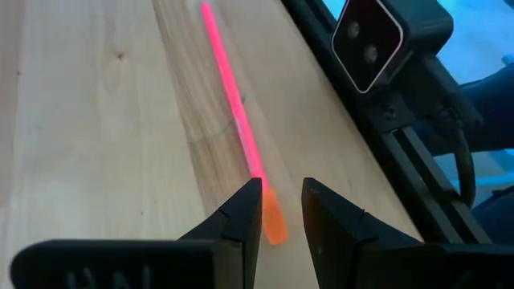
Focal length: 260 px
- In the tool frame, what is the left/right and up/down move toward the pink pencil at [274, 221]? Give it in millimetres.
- The gripper should go 3 millimetres to the left and 20 millimetres down.
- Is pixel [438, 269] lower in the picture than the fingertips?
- Yes.
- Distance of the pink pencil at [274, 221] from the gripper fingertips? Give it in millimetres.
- I estimate 22 millimetres.
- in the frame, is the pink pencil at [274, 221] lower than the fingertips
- Yes.
